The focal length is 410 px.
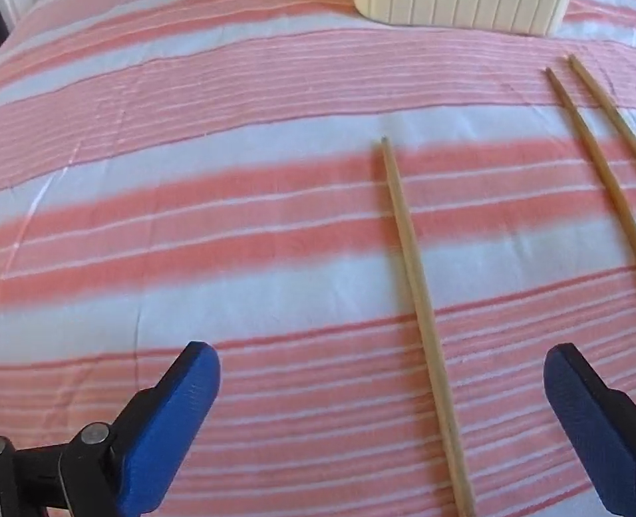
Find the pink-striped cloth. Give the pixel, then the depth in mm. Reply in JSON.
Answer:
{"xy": [182, 205], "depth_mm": 175}

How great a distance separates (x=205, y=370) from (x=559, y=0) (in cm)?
30.1

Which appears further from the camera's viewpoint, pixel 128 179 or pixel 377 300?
pixel 128 179

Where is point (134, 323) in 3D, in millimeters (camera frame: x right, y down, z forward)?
(-73, 26, 150)

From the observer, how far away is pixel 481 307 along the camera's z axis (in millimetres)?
145

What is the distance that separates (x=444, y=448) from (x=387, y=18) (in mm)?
251

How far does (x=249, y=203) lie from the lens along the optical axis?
0.173 meters

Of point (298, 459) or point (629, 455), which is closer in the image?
point (629, 455)

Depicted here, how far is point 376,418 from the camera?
12.9 cm

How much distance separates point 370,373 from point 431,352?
23 millimetres

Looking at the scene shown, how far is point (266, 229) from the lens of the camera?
0.547 ft

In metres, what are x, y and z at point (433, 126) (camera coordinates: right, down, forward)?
(0.056, -0.065, 0.191)

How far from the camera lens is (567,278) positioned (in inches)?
5.81

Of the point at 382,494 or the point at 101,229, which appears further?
the point at 101,229

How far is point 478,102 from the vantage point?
7.82 inches

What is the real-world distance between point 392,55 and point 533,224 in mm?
132

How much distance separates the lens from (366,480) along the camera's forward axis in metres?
0.119

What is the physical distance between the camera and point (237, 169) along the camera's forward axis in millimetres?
183
